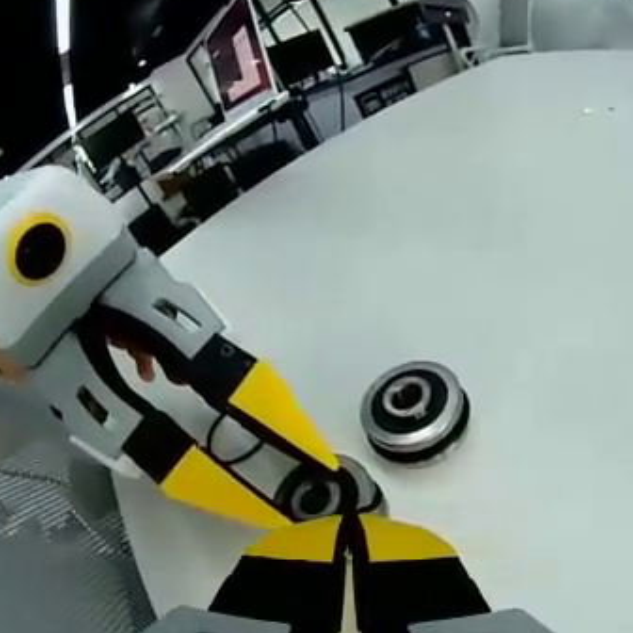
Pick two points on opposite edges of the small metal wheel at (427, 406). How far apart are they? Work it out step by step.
Real size ≈ 4.0 cm
Endpoints: (367, 436), (462, 389)
Size in the image = √((462 − 367)² + (436 − 389)²) = 106 px
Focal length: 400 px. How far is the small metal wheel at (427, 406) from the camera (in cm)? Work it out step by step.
Depth = focal length × real size / size in the image = 400 × 4.0 / 106 = 15.1 cm
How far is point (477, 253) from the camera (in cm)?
23.9
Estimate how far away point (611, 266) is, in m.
0.184
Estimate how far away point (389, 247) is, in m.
0.286
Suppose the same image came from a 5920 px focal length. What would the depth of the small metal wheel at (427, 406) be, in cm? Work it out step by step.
Depth = focal length × real size / size in the image = 5920 × 4.0 / 106 = 223.4 cm
